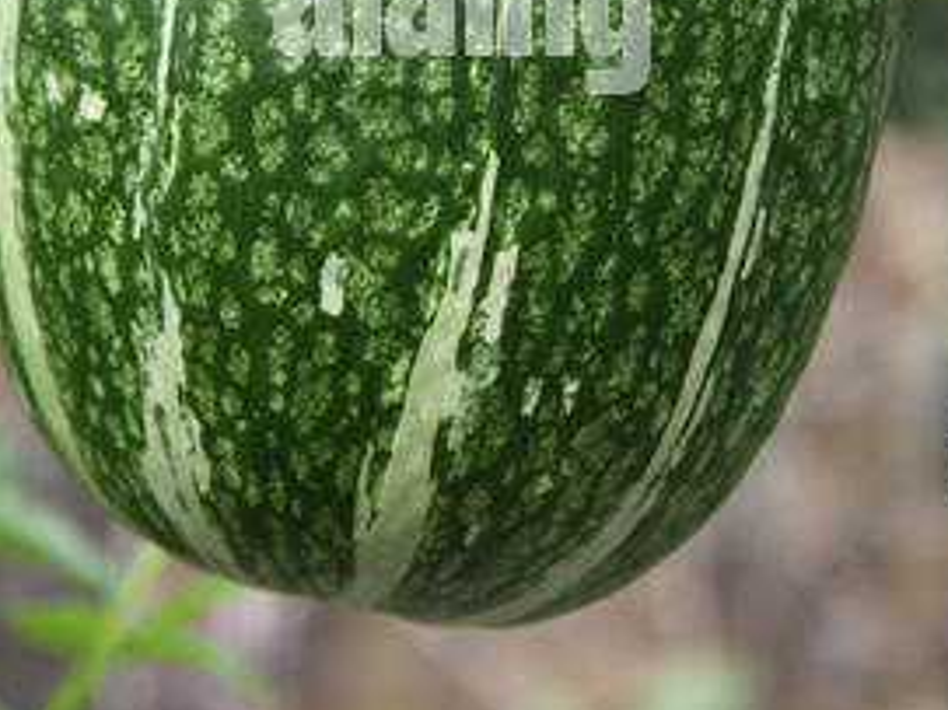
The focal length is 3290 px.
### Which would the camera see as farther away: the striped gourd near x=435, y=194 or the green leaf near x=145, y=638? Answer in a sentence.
In this photo, of the striped gourd near x=435, y=194 and the green leaf near x=145, y=638, the more distant one is the green leaf.

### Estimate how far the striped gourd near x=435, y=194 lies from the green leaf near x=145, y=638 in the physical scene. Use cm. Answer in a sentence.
The green leaf near x=145, y=638 and the striped gourd near x=435, y=194 are 19.5 cm apart.

